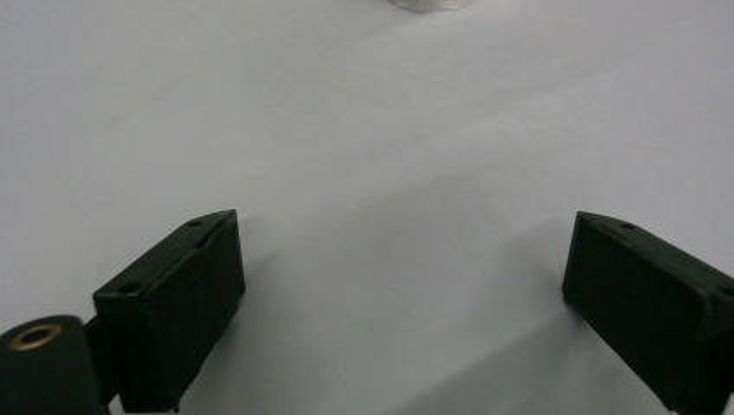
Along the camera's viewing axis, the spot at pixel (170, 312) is 6 cm out.
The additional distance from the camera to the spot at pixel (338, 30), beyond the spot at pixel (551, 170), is 3 cm.
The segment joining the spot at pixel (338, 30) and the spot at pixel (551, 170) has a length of 10 cm.
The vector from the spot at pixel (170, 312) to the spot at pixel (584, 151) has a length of 13 cm.
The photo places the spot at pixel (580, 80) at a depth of 14 cm.
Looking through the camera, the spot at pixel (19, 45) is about 15 cm away.
